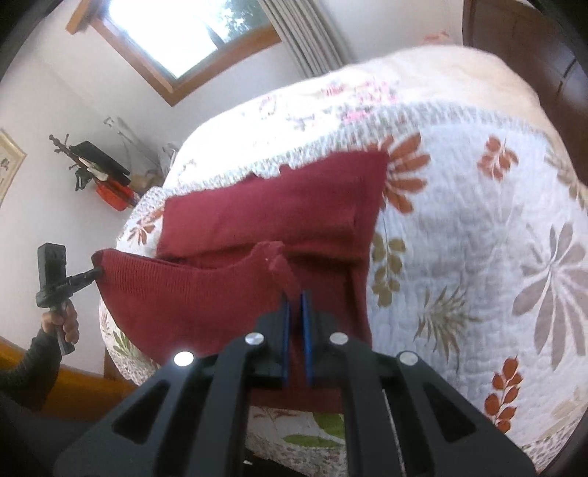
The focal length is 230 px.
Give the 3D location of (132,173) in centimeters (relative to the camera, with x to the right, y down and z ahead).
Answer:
(-217.8, -91.3, 233.3)

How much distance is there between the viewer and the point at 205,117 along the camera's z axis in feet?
6.70

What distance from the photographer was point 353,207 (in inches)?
10.44

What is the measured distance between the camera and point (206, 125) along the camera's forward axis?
1426 mm

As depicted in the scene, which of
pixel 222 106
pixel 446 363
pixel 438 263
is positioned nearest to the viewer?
pixel 446 363

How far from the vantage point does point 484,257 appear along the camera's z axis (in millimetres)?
202

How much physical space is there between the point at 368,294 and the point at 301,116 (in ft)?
2.69

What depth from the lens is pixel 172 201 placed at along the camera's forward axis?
489mm

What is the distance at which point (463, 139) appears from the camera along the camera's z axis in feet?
0.80

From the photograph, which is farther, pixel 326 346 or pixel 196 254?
pixel 196 254

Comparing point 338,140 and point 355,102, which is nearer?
point 338,140

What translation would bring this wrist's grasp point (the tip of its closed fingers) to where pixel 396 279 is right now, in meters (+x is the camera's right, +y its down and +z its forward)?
(0.131, 0.013, 0.143)

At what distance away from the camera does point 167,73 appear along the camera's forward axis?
5.392 feet

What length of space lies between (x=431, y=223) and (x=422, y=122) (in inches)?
6.82

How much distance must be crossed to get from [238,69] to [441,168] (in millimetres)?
2063

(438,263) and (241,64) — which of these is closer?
(438,263)

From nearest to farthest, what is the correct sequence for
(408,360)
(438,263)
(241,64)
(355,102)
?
1. (408,360)
2. (438,263)
3. (355,102)
4. (241,64)

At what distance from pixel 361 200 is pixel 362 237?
4.7cm

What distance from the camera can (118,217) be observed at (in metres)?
2.17

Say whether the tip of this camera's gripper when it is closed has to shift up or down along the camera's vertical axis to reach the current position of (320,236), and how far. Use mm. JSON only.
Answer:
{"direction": "up", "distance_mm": 43}

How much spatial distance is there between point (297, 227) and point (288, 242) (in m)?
0.02

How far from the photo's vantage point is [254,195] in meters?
0.33

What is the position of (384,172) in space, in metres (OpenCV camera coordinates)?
(0.119, -0.093, 0.278)

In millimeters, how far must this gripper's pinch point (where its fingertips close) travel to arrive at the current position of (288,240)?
149

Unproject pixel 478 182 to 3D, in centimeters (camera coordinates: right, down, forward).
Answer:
(24.6, -8.0, 22.4)

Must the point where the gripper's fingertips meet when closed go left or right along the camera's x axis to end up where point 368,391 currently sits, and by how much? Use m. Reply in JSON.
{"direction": "right", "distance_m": 0.020}

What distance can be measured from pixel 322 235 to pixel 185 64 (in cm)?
255.2
